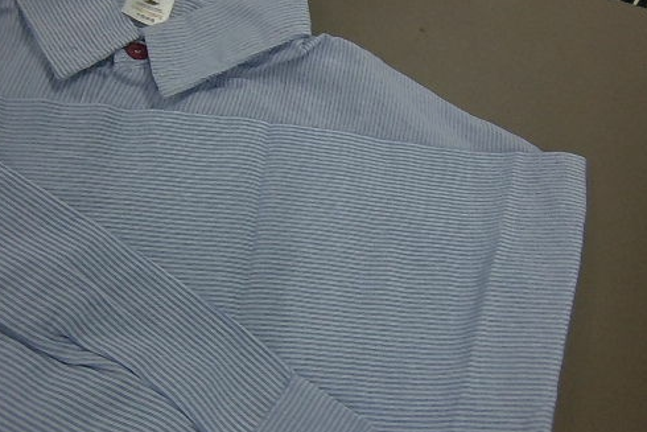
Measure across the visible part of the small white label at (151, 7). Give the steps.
Actual size ≈ 2.6 cm
Edges: (127, 0), (170, 14)
Apparent size = √((170 − 127)² + (14 − 0)²) = 45 px
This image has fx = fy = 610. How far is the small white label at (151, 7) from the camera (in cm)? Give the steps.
Distance from the camera = focal length × actual size / apparent size = 610 × 2.6 / 45 = 35.2 cm
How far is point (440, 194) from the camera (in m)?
0.350
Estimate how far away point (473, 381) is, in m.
0.305
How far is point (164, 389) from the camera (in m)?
0.275
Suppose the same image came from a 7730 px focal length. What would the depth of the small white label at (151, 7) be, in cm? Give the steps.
Distance from the camera = focal length × actual size / apparent size = 7730 × 2.6 / 45 = 446.6 cm
